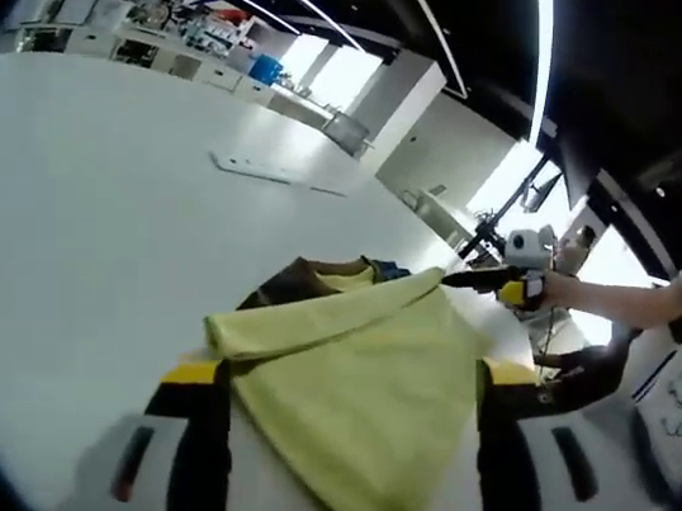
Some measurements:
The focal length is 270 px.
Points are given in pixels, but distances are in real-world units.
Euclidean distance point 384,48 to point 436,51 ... 173.6 cm
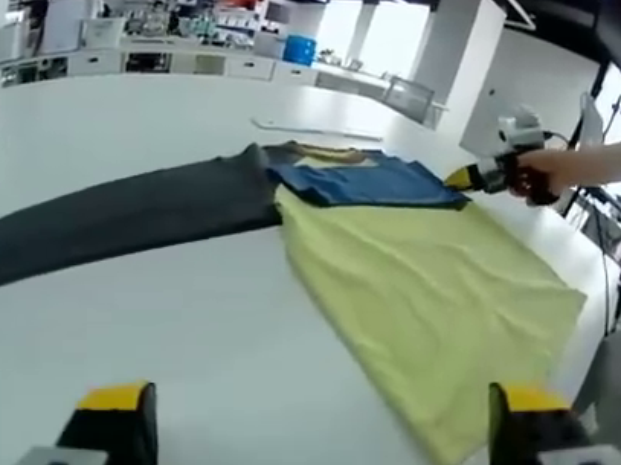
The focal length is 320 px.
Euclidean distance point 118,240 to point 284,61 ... 263.9 cm
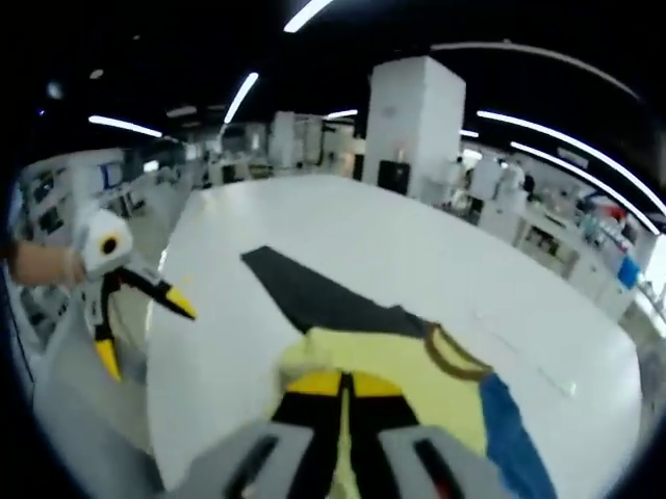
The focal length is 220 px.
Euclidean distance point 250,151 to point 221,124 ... 122.4 cm
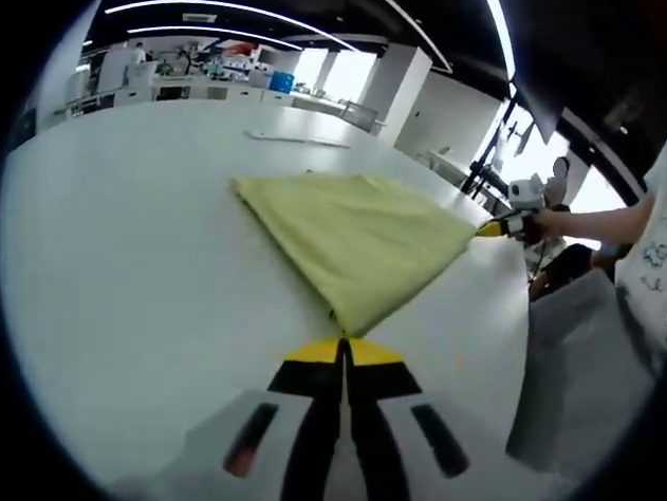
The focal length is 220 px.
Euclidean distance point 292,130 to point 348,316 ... 53.7 cm
